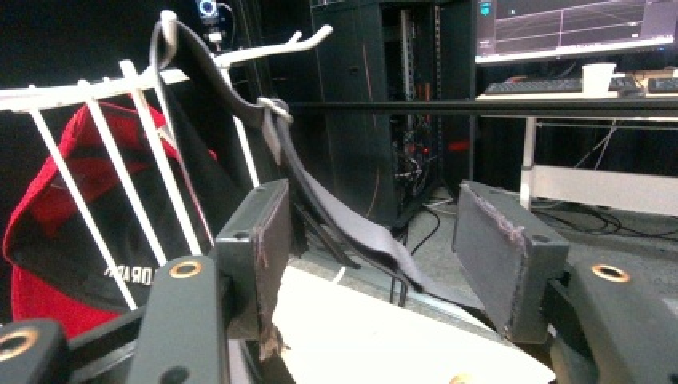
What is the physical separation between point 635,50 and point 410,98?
102.9 cm

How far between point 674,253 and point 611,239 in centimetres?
20.3

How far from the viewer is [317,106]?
1.314m

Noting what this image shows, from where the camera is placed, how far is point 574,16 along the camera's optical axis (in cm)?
117.6

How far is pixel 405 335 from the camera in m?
0.502

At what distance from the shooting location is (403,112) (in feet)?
3.643

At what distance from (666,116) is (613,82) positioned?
41.4 centimetres

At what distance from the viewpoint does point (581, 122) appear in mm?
1545

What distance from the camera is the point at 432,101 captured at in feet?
3.427

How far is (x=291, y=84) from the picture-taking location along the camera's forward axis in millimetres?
1442

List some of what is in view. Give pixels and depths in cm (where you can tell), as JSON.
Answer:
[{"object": "cup", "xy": [600, 77], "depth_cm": 96.5}, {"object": "monitor", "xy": [578, 24], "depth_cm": 117.8}, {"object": "grey strap", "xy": [320, 192]}]

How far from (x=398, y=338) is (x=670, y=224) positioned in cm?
180.1

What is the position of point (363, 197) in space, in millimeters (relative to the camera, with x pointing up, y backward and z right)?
(-32, -1765, 128)

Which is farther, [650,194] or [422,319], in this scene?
[650,194]

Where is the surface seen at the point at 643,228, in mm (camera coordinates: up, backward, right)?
(-169, -1590, 1407)

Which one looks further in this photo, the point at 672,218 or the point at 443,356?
the point at 672,218

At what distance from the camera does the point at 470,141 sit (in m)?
1.471

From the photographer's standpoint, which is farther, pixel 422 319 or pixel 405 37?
pixel 405 37
